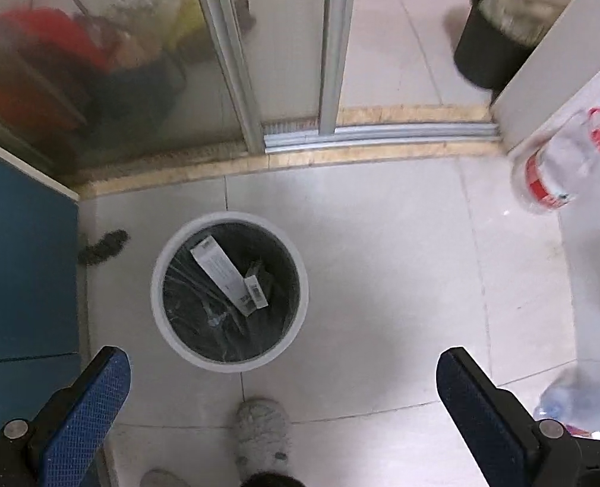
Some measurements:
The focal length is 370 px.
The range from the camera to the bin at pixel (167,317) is 573 mm.
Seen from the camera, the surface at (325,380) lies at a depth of 801 mm.
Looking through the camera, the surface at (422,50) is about 981 mm away.
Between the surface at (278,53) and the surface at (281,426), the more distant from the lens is the surface at (281,426).
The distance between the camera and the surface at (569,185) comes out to 714 mm.
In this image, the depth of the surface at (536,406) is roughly 778 mm.
